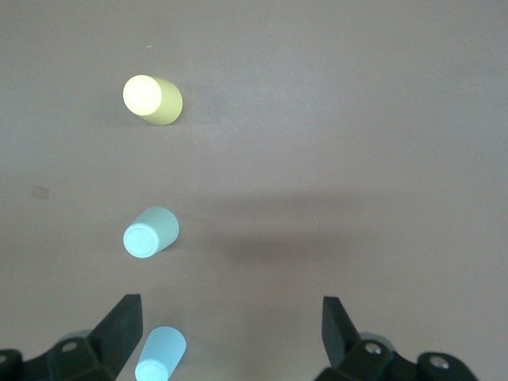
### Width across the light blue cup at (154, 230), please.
6.5 centimetres

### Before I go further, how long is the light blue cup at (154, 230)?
9.8 centimetres

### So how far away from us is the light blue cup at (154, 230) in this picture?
47.1 centimetres

